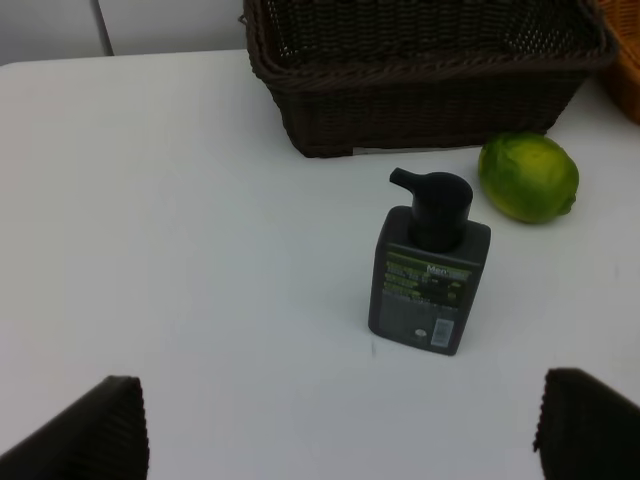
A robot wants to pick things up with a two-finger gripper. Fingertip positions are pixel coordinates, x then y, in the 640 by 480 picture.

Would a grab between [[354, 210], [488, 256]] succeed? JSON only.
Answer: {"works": true}

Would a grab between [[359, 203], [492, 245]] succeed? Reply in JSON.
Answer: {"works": true}

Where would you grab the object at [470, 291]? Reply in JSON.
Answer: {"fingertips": [[351, 206], [499, 243]]}

